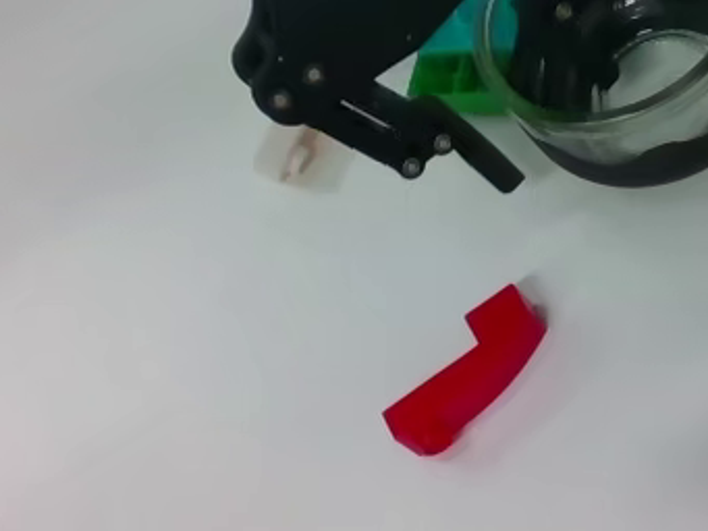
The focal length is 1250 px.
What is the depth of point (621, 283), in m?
0.334
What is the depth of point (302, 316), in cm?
37.4
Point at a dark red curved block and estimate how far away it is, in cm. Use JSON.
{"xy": [437, 411], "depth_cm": 32.3}
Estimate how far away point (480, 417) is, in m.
0.332
